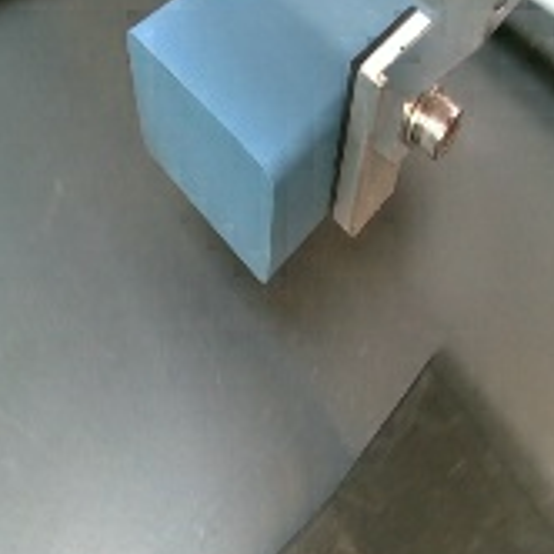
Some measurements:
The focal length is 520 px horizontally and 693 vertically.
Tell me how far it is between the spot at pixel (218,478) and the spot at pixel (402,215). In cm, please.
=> 9.0 cm
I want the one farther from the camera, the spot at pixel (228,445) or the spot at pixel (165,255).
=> the spot at pixel (165,255)
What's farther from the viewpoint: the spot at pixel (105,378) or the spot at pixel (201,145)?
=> the spot at pixel (105,378)
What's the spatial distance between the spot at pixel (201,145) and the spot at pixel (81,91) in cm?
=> 9.5 cm
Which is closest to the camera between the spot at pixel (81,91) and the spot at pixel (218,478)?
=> the spot at pixel (218,478)
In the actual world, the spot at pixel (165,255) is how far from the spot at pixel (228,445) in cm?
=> 5.2 cm
